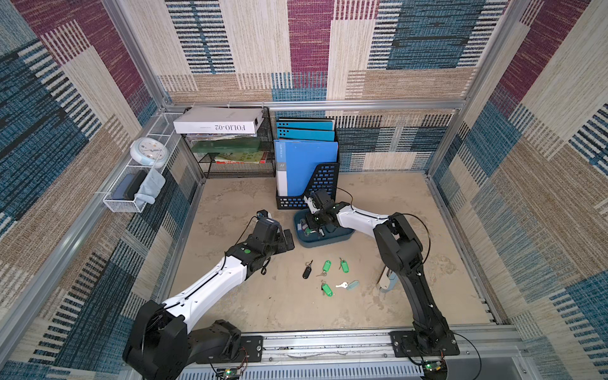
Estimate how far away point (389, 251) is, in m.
0.589
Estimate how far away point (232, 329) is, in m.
0.663
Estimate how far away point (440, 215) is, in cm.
108.0
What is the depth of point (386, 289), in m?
0.845
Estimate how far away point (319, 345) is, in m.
0.767
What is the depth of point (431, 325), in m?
0.649
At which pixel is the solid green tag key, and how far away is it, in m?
(326, 289), 0.866 m
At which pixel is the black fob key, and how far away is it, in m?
(307, 272), 0.913 m
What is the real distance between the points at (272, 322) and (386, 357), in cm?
37.3
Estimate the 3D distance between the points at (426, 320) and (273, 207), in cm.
71.1
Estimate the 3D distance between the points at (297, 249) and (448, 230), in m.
0.656
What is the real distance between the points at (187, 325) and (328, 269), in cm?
58.4
